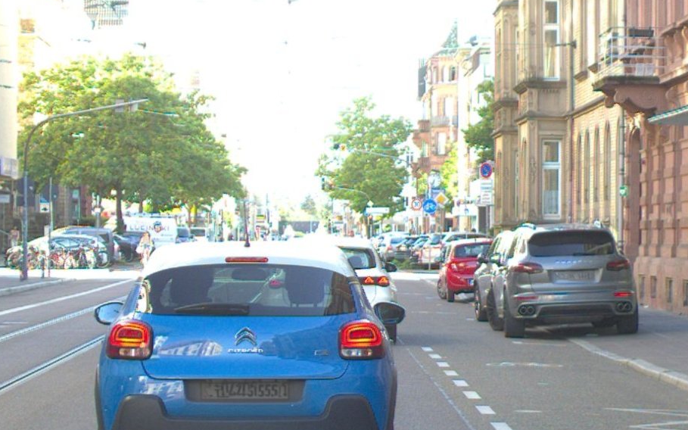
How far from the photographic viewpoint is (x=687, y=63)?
162 feet

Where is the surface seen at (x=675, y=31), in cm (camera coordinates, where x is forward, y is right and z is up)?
(4915, 627, 345)

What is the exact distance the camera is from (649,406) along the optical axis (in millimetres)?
23445

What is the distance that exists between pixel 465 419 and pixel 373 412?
731 cm

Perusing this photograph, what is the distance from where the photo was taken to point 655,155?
55738 mm

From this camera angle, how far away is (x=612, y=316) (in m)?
38.4

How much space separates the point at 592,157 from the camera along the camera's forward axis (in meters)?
68.1

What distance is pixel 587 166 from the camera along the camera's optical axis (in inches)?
2703

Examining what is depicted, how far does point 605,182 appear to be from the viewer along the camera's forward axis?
66.8 m

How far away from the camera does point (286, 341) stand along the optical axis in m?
13.9

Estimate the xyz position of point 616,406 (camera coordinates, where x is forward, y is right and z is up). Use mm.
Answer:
(23314, 2451, -1707)

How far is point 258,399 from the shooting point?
13807mm

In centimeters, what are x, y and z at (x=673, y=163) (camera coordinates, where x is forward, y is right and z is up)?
(5259, 670, 103)
